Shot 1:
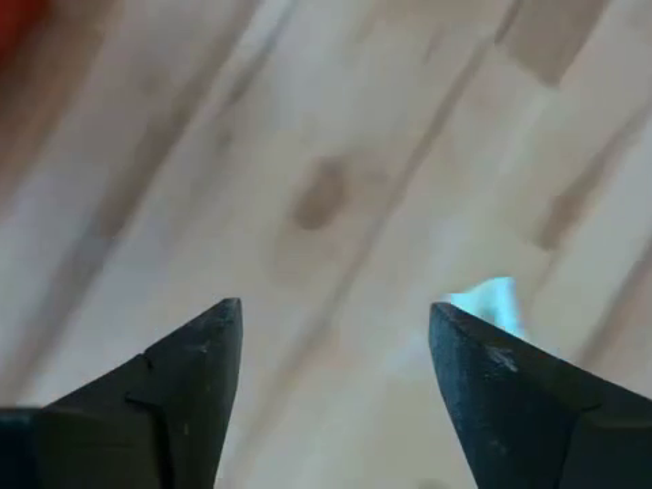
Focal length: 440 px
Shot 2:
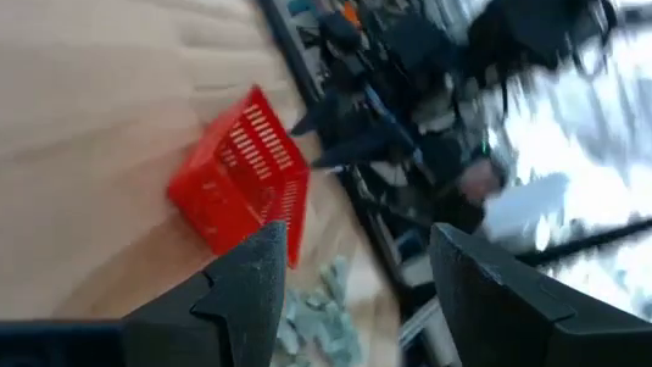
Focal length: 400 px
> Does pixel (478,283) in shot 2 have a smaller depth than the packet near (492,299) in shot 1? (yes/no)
yes
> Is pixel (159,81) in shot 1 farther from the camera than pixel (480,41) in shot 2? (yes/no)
no
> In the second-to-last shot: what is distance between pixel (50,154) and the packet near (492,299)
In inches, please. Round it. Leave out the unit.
8
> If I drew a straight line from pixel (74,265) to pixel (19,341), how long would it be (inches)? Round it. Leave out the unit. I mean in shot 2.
8
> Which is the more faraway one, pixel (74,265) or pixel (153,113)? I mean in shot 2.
pixel (153,113)
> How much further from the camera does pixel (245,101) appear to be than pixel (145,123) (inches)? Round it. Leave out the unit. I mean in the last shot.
2
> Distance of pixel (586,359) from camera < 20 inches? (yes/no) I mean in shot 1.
yes
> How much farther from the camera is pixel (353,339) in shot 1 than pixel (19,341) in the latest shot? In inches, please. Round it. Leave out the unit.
7
